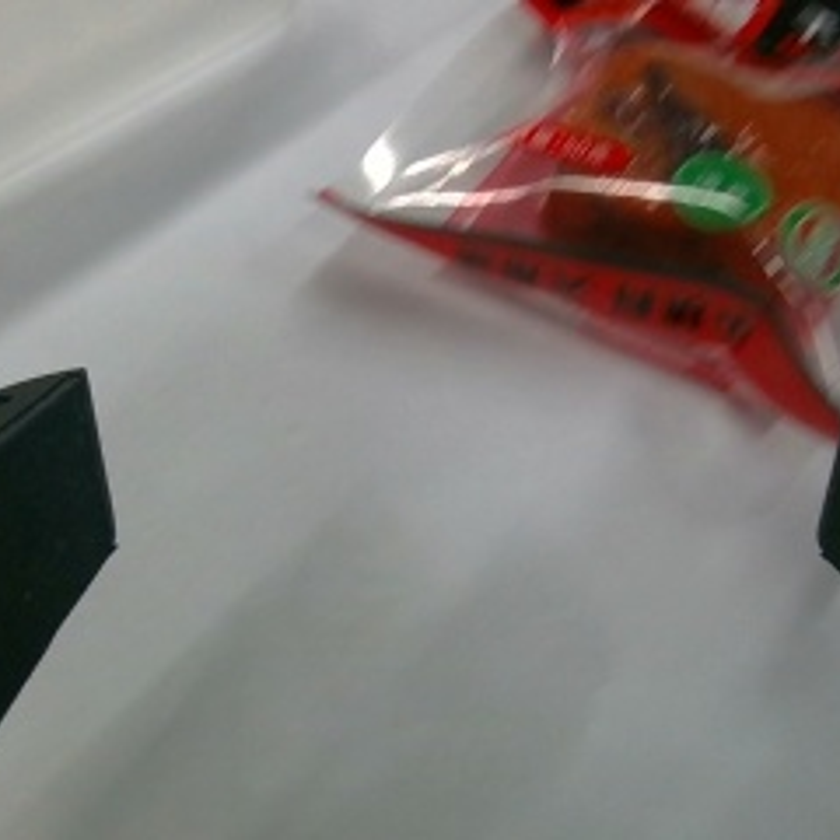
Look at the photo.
### gripper aperture needed for the green round sticker at (726, 201)?
16 mm

### Could you estimate how far the green round sticker at (726, 201) is from the camera?
135 mm

